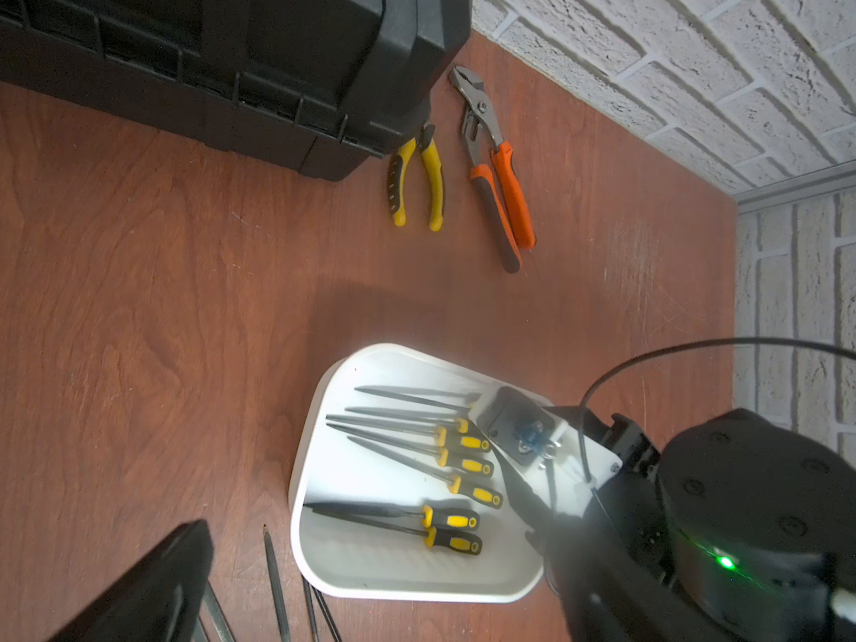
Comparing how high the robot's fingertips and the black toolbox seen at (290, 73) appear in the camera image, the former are lower.
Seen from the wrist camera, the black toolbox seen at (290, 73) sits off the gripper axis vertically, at 11.0 centimetres up.
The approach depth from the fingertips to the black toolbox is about 16.5 centimetres.
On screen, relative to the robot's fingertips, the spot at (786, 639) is lower.
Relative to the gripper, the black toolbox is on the left.
